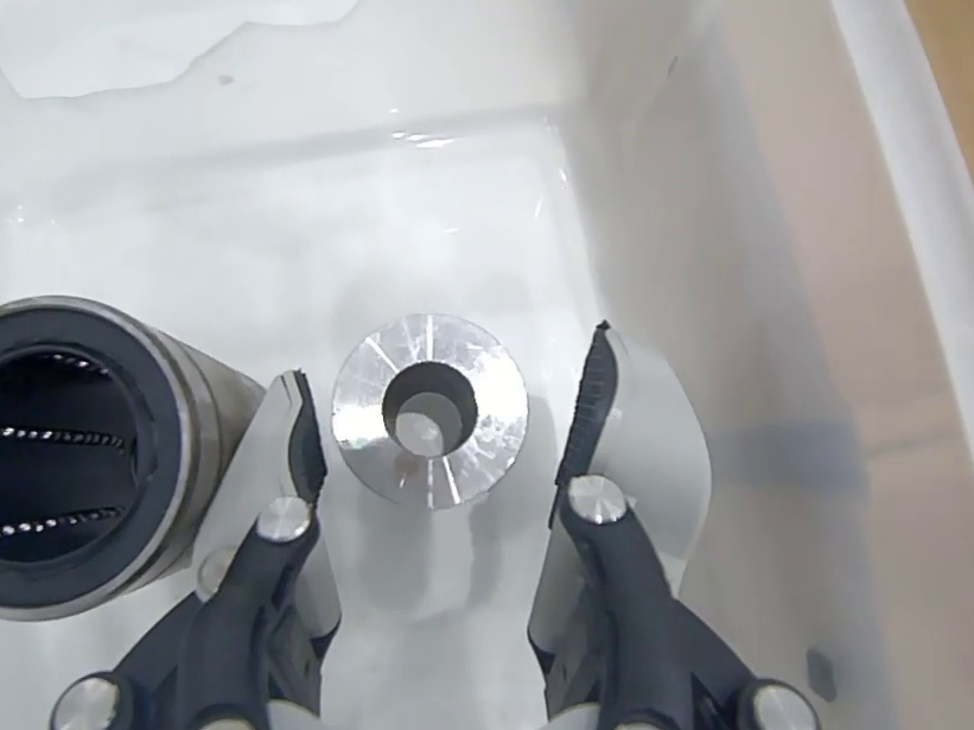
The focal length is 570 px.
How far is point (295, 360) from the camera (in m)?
0.16
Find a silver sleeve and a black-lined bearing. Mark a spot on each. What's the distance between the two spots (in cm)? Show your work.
Silver sleeve: pixel (487, 400), depth ≈ 10.9 cm
Black-lined bearing: pixel (42, 457), depth ≈ 10.4 cm
Offset in the image plane ≈ 8.3 cm
Depth offset = 10.9 - 10.4 = 0.5 cm
Straight-line distance = √(offset in the image plane² + depth offset²) = √(8.3² + 0.5²) = 8.3 cm
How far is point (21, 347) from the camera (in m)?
0.09
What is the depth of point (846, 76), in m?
0.07
